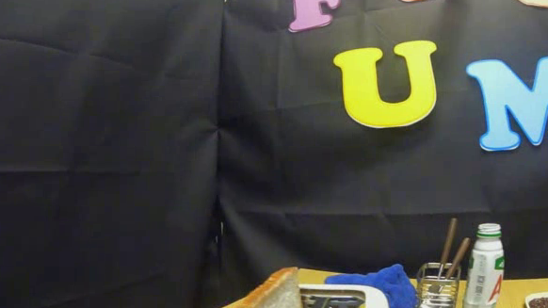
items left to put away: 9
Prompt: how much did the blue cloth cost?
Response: can't tell from the photo

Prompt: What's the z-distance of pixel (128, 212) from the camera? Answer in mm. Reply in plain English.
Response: Maybe 775 millimetres.

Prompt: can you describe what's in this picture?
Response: a table with a white bottle, a wire holder with brown sticks, a blue cloth and what looks like a slice of bread sits in front of a black curtain decorated with big colorful letters.

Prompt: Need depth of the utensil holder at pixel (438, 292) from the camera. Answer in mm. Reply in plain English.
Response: About 416 millimetres.

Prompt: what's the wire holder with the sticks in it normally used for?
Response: holding utensils upright

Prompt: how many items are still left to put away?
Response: 9 items

